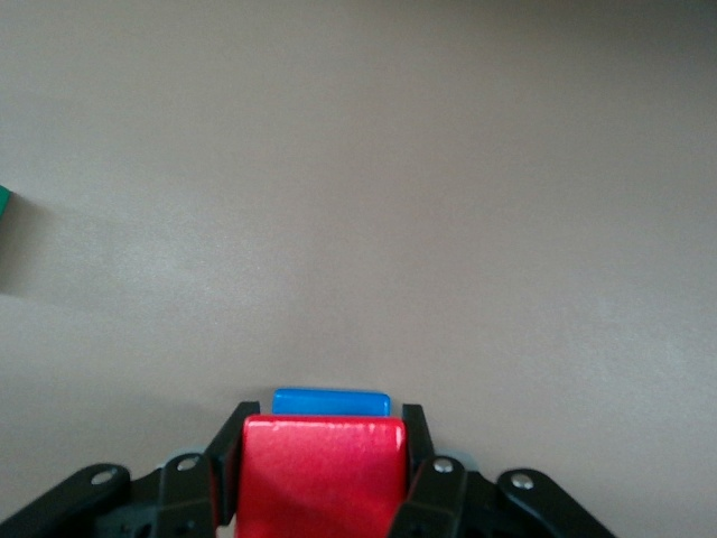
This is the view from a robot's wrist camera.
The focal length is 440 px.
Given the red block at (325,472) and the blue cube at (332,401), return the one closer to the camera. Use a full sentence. Between the red block at (325,472) and the blue cube at (332,401), the one more in the foreground is the red block.
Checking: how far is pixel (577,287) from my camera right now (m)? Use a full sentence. The distance from the camera to pixel (577,287) is 0.246m.
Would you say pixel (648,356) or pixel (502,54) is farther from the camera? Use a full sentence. Comparing pixel (648,356) with pixel (502,54), the object at greater depth is pixel (502,54).
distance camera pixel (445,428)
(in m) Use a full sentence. Relative to the camera, pixel (445,428) sits at a depth of 0.225m.
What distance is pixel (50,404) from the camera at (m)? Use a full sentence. The distance between the camera and pixel (50,404) comes out to 0.219m.
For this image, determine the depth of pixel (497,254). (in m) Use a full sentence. Looking through the camera, pixel (497,254) is about 0.248m away.
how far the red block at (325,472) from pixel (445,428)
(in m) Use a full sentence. In the real scene, the red block at (325,472) and pixel (445,428) are separated by 0.112m, point to point.
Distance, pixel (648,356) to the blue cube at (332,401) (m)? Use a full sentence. The Euclidean distance from pixel (648,356) to the blue cube at (332,401) measures 0.181m.
